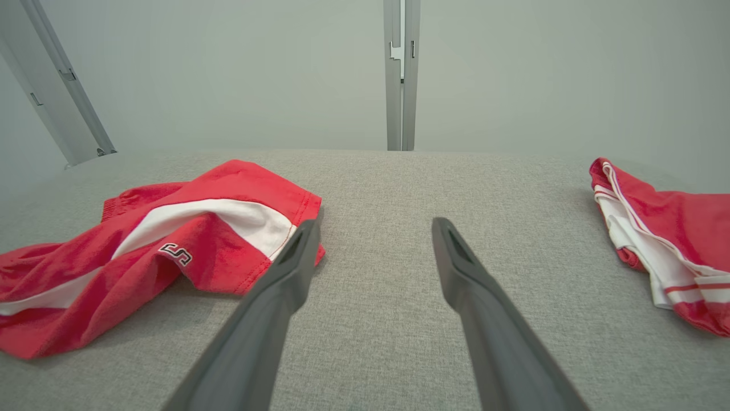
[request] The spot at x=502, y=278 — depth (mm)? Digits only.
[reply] 225
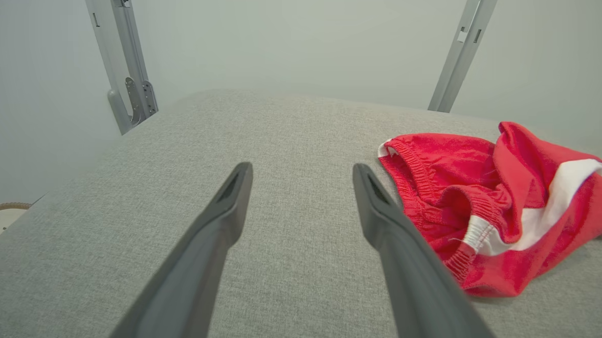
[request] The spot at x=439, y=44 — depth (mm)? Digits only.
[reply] 681
